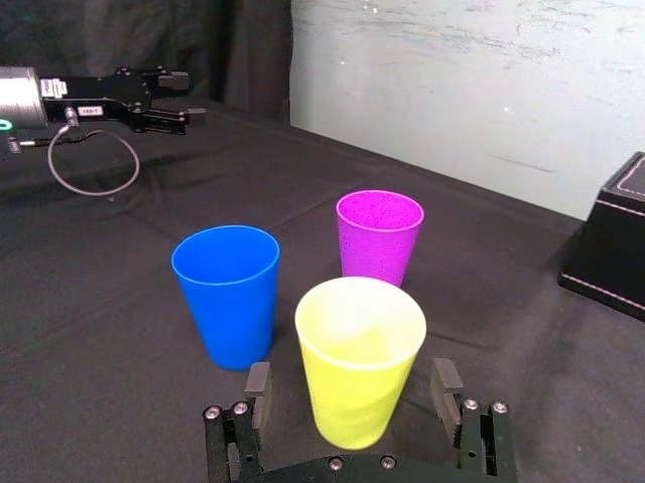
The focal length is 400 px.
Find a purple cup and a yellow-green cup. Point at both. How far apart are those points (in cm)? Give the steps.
Purple cup: at (379, 221), depth: about 33.3 cm
Yellow-green cup: at (359, 326), depth: about 22.9 cm
Difference across the image: about 7.2 cm
Depth difference = 33.3 - 22.9 = 10.4 cm
Distance = sqrt(difference across the image^2 + depth difference^2) = sqrt(7.2^2 + 10.4^2) = 12.6 cm
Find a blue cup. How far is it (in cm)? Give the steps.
Location: (225, 266)
Edges: (214, 227), (266, 355)
Apparent size = sqrt((266 - 214)^2 + (355 - 227)^2) = 138 px
Real size: about 9.4 cm
Distance from the camera = focal length * real size / apparent size = 400 * 9.4 / 138 = 27.2 cm
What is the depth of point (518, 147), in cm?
70.9
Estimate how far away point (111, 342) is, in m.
0.285
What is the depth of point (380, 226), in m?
0.335
